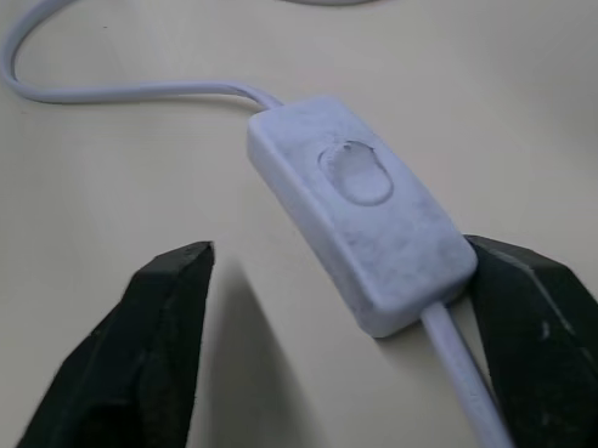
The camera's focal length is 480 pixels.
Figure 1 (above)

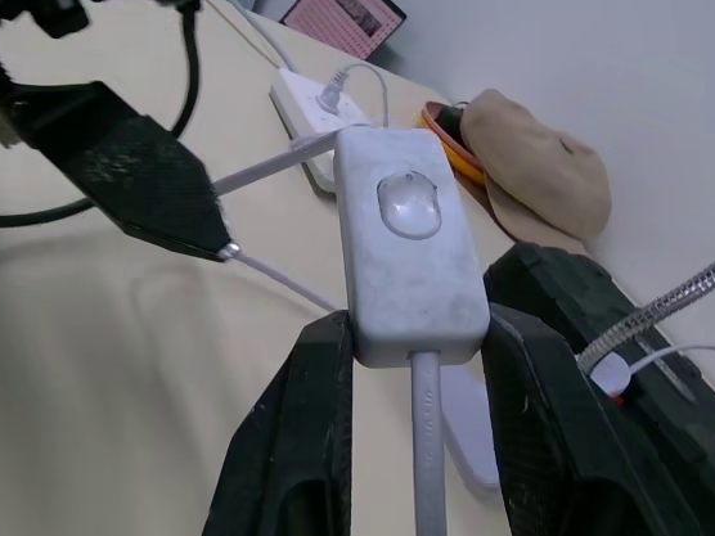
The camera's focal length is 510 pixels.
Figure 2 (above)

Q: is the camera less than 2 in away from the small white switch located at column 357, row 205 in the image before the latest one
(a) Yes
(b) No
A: (b) No
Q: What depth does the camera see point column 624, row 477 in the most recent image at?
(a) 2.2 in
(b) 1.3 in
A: (a) 2.2 in
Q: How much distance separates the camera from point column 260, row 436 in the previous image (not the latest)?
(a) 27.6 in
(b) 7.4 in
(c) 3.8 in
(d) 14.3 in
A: (c) 3.8 in
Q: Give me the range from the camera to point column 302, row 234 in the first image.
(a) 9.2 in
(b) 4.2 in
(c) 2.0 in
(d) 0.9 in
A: (b) 4.2 in
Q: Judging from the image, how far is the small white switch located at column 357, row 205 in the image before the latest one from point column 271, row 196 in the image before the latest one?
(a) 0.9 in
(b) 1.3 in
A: (b) 1.3 in
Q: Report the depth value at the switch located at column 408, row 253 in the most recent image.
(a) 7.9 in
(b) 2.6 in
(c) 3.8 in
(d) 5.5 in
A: (c) 3.8 in
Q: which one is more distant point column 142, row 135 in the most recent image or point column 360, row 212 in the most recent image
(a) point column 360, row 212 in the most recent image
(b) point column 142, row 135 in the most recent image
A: (b) point column 142, row 135 in the most recent image
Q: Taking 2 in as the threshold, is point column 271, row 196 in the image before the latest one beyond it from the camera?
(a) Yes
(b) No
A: (a) Yes
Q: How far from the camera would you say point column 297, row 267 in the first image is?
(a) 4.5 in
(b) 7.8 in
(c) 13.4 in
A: (a) 4.5 in
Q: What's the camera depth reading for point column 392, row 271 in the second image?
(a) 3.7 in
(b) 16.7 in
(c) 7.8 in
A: (a) 3.7 in
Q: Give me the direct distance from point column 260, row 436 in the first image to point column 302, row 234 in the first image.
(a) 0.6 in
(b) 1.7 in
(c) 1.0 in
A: (b) 1.7 in
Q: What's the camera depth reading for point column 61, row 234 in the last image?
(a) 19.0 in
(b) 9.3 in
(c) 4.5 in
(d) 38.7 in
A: (b) 9.3 in
